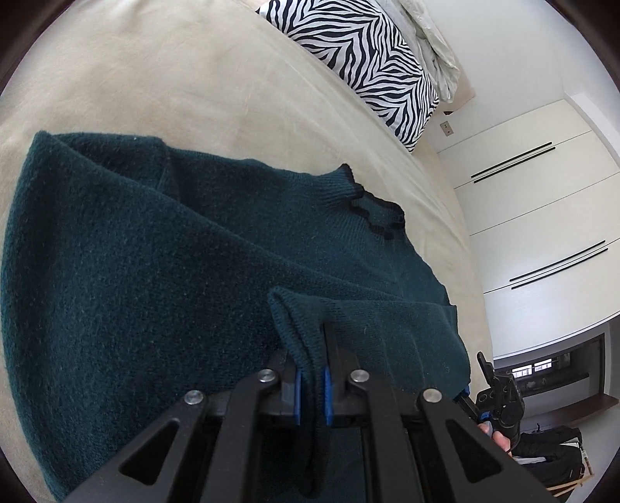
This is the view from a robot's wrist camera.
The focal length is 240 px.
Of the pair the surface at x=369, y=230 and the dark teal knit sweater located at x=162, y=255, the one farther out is the surface at x=369, y=230.
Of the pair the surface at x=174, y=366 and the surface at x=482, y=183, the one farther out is the surface at x=482, y=183.
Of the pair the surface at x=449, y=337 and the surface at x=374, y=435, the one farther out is the surface at x=449, y=337.
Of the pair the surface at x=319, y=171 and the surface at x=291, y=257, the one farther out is the surface at x=319, y=171.
